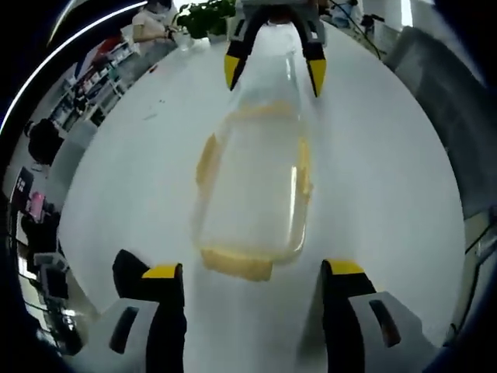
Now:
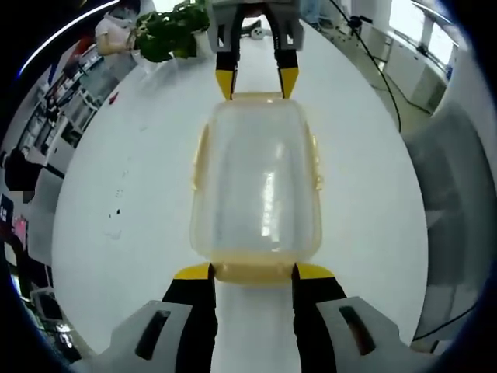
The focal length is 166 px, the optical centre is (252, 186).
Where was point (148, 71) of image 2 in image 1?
[185, 49]
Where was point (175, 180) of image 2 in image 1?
[211, 74]
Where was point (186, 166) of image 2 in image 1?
[220, 69]
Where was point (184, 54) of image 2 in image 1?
[217, 32]
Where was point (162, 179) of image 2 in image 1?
[202, 77]
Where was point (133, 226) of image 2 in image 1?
[171, 102]
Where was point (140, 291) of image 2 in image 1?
[159, 136]
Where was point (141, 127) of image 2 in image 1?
[184, 68]
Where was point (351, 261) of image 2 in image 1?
[341, 90]
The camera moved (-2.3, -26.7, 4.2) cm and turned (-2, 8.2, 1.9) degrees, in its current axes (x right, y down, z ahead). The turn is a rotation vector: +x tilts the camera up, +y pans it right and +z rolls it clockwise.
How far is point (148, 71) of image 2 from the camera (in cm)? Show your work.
In image 1: (185, 49)
Lens distortion: too large to triangulate
Estimated depth ≈ 51.9 cm
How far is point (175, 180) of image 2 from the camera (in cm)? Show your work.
In image 1: (211, 74)
Lens distortion: too large to triangulate
Estimated depth ≈ 25.4 cm
